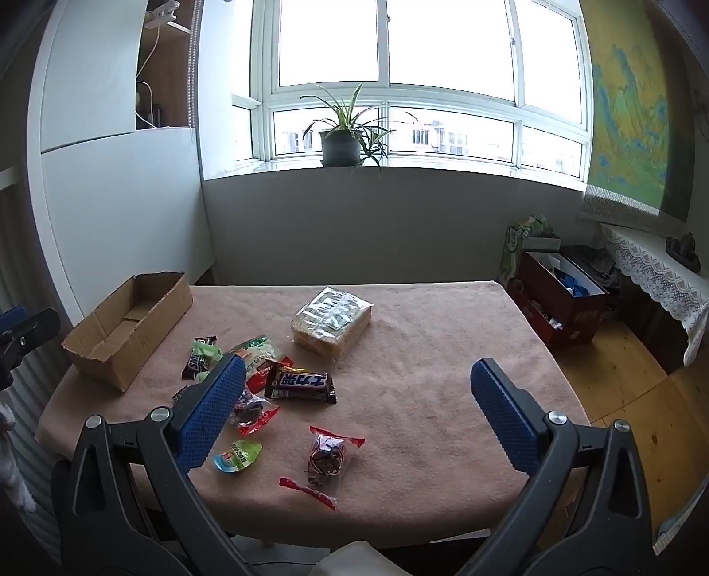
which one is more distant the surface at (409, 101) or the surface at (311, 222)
The surface at (409, 101).
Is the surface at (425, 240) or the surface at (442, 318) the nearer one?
The surface at (442, 318).
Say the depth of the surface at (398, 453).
About 8.9 inches.
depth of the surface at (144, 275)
About 17.6 inches.
